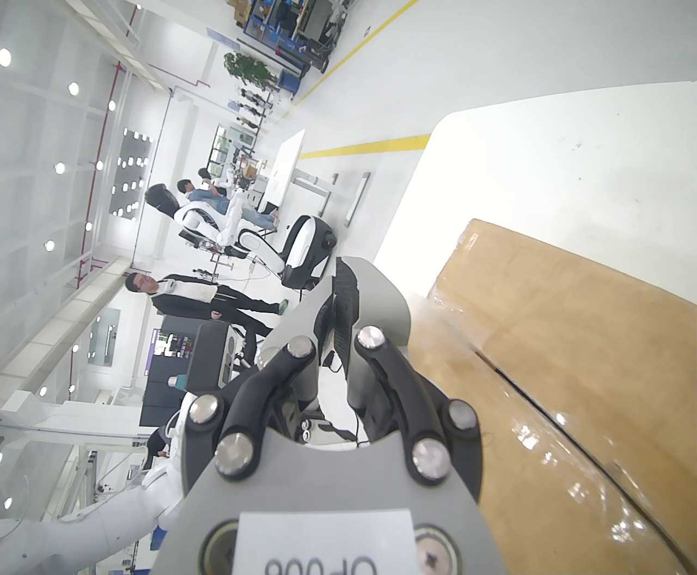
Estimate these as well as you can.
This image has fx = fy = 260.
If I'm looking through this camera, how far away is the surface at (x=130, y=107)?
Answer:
About 5447 mm.
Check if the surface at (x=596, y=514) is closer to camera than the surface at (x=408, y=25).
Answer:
Yes.
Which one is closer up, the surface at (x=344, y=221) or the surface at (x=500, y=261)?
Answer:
The surface at (x=500, y=261).
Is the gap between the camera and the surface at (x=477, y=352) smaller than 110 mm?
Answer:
No.
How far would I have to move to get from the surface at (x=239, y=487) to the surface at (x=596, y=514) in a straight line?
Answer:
About 242 mm.
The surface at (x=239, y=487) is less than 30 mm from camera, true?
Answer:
No.
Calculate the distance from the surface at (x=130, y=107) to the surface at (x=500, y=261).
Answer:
About 8019 mm.
